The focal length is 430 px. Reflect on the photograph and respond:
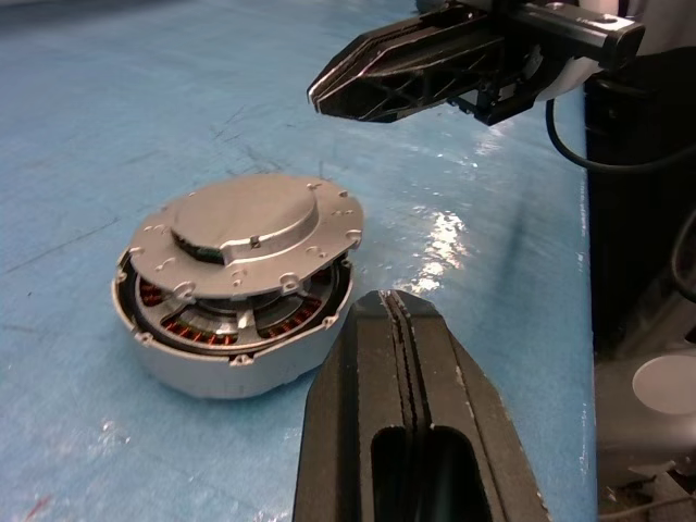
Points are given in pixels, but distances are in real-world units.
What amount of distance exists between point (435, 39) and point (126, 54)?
16.43 inches

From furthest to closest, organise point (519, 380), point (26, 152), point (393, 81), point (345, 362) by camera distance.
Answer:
point (26, 152) → point (519, 380) → point (393, 81) → point (345, 362)

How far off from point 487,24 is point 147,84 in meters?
0.342

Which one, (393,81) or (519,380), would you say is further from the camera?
(519,380)

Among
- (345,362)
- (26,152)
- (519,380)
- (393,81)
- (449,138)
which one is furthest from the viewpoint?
(449,138)

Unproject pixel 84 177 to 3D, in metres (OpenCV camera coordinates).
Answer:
(-0.167, -0.056, 0.271)

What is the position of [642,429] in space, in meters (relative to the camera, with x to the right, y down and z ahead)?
(0.201, 0.111, 0.286)

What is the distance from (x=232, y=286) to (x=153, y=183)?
0.543 feet

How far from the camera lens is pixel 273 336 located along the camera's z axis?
0.153m

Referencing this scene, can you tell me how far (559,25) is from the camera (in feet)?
0.487

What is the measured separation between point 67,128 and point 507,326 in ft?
1.099

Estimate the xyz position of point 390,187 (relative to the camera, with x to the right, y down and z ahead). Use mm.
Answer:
(31, -54, 297)

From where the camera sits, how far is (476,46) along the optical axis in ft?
0.490

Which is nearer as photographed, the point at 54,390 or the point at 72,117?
the point at 54,390

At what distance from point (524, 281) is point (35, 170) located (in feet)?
1.014

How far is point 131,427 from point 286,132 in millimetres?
255

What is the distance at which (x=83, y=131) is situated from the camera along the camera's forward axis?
317mm

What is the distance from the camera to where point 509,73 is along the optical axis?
6.54 inches

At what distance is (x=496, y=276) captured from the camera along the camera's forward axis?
0.777 ft

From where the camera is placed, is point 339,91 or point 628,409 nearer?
point 339,91

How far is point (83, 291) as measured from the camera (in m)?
0.200

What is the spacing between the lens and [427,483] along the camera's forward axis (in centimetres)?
6.5

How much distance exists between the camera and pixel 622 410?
29.7 cm
